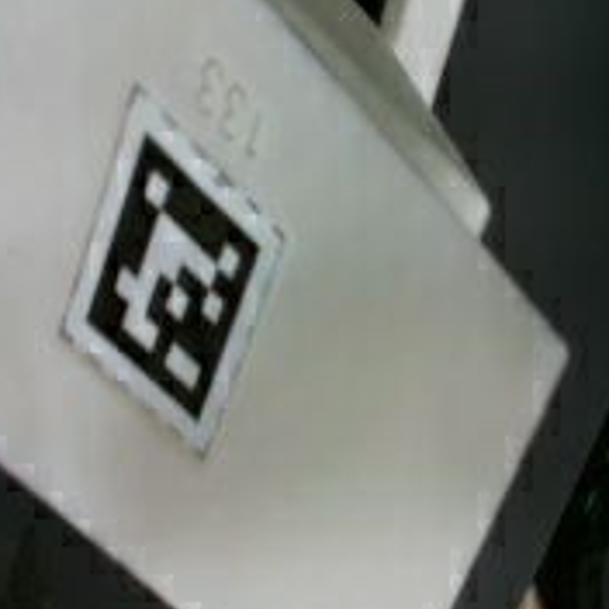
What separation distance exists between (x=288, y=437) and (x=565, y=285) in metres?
0.24

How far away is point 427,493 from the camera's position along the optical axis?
97 millimetres

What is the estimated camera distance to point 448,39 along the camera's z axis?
0.722 ft

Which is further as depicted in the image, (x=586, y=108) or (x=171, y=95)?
(x=586, y=108)

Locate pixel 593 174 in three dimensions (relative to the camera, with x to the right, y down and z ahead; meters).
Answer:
(0.141, -0.036, 0.272)

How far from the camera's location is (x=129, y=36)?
0.08 meters

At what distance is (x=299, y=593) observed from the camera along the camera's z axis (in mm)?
98

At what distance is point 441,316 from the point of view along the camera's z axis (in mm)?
90

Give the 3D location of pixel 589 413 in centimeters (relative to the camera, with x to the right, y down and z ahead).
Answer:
(15.7, 3.4, 30.6)

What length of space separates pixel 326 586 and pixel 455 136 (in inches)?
7.48

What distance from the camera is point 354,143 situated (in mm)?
83

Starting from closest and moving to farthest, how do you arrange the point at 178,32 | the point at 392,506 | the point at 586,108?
the point at 178,32, the point at 392,506, the point at 586,108

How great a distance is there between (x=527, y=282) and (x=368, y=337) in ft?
0.72

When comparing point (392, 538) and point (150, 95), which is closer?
point (150, 95)

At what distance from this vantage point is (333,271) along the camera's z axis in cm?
8.7

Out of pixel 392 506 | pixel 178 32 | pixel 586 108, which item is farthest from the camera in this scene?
pixel 586 108

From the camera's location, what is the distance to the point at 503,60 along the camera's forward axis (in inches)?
10.00

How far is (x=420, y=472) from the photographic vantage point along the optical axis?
0.10m

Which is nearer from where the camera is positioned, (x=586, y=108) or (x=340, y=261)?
(x=340, y=261)

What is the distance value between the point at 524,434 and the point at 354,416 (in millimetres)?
30

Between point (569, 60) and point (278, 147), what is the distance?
0.727 ft

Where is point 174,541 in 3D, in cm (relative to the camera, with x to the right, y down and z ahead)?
(-2.2, 2.3, 9.3)

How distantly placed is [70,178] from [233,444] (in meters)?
0.04
